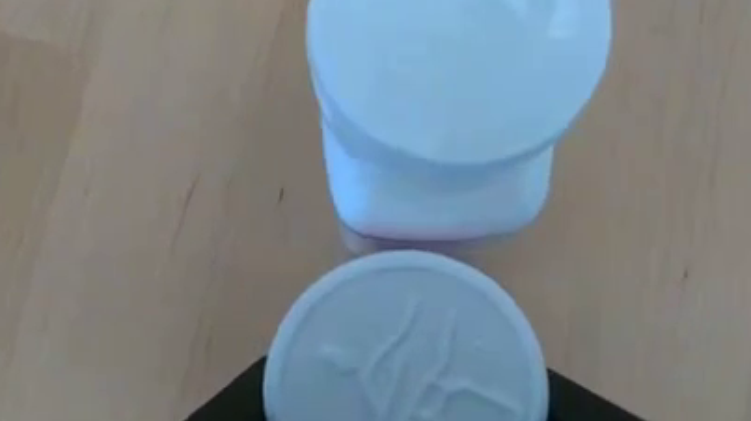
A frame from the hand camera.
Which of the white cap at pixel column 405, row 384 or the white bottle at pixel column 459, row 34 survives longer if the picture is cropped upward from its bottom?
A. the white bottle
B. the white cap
A
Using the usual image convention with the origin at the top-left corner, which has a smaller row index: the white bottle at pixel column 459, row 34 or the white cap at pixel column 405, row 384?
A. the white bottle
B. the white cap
A
